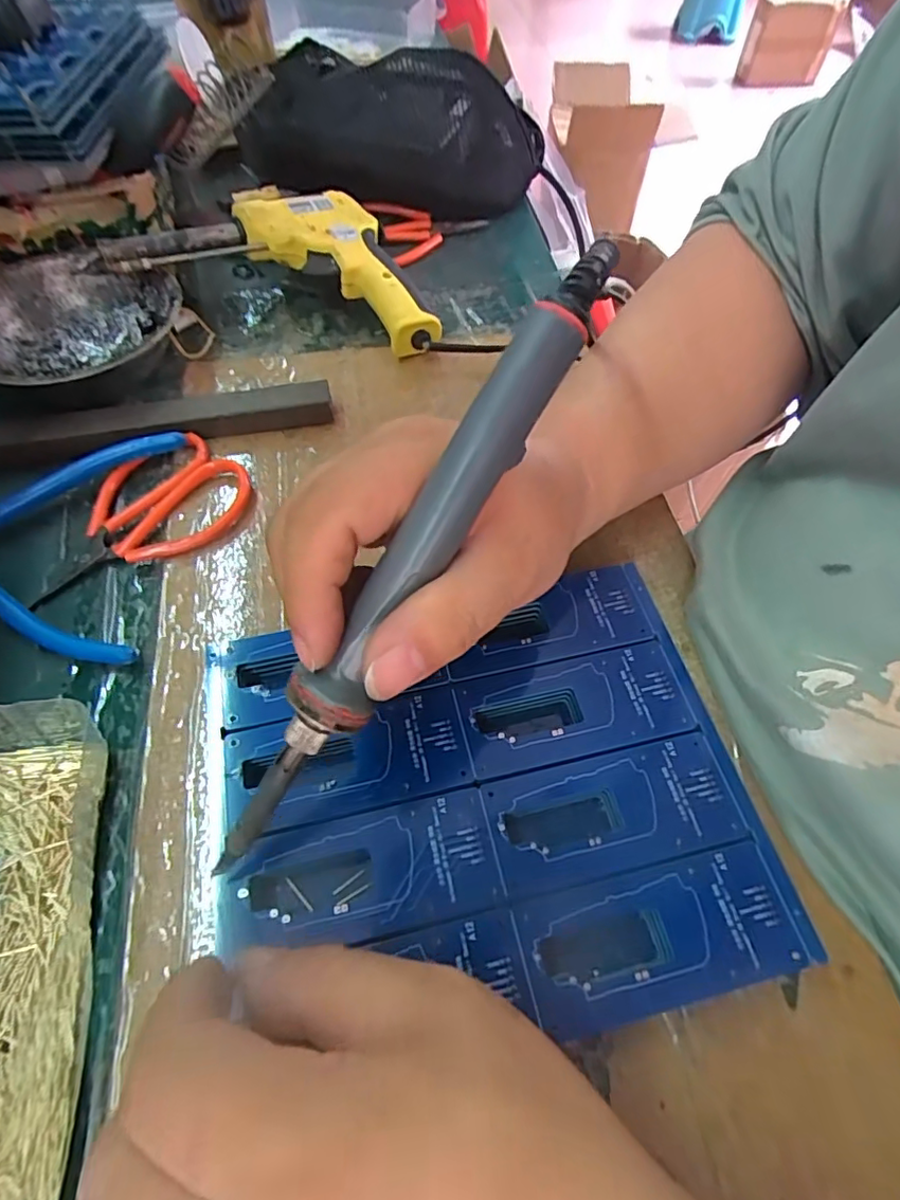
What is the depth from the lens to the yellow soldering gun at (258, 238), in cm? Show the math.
Edge pixels: (117, 240), (442, 339)
Actual size parallel to the image plane ≈ 22.7 cm
Size in the image = sqrt((442 - 117)^2 + (339 - 240)^2) = 340 px
Focal length ≈ 590 px
Depth = focal length * actual size / size in the image = 590 * 22.7 / 340 = 39.4 cm
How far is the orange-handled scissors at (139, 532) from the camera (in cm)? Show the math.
Edge pixels: (29, 607), (253, 495)
Actual size parallel to the image plane ≈ 12.8 cm
Size in the image = sqrt((253 - 29)^2 + (607 - 495)^2) = 250 px
Depth = focal length * actual size / size in the image = 590 * 12.8 / 250 = 30.2 cm
